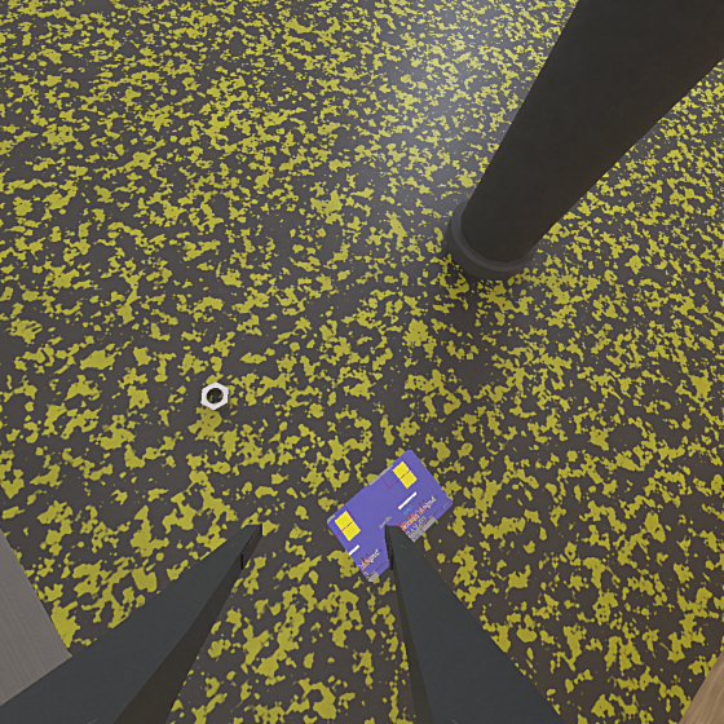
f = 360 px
Prompt: gripper to the nut at (211, 391) move?? left right up down fwd back
In cm, please. No need to be exact. Spell it out.
Response: left ten centimetres, up three centimetres, forward sixteen centimetres

Prompt: Measure the sideways offset of the card at (388, 503) from the jaws. In cm, please. No need to be exact. Spell it out.
Response: right four centimetres

Prompt: To reach pixel (561, 326), how far do I go left or right, up or down, forward or back (cm)? No need to be exact. Spell it out.
Response: right twenty-one centimetres, up nine centimetres, forward twenty-two centimetres

Prompt: Should you shift left or right to be lined up with pixel (52, 211)?
Response: left

